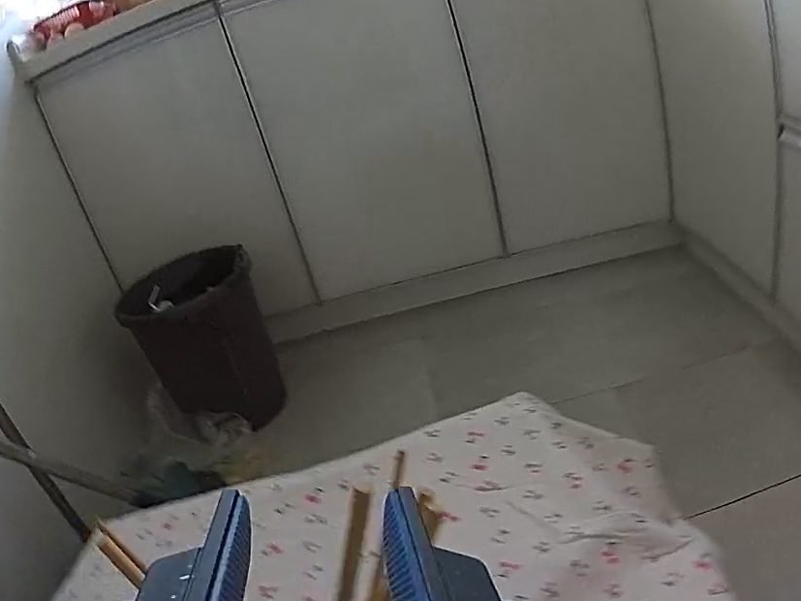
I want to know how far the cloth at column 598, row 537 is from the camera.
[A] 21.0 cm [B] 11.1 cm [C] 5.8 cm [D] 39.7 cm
[D] 39.7 cm
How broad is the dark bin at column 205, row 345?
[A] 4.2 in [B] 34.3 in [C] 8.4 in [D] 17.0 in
[C] 8.4 in
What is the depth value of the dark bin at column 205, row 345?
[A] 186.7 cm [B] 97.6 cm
[B] 97.6 cm
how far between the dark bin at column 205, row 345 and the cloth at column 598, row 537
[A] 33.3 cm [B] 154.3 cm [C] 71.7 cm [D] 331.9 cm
[C] 71.7 cm
